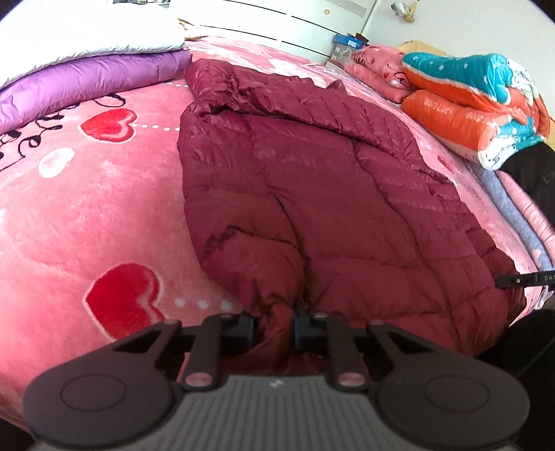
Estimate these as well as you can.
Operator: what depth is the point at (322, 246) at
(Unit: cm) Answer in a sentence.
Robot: Seen from the camera, the point at (322, 246) lies at a depth of 19.9 cm.
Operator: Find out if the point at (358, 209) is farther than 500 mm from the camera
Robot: No.
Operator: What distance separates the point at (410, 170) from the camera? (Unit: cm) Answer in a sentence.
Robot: Seen from the camera, the point at (410, 170) lies at a depth of 38.3 cm.
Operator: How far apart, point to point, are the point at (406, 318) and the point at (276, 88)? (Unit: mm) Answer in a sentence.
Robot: Going straight from the point at (406, 318) to the point at (276, 88) covers 343 mm.
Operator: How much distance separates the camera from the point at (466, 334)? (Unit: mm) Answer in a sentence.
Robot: The camera is separated from the point at (466, 334) by 179 mm.
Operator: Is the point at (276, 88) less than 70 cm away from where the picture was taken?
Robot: Yes.
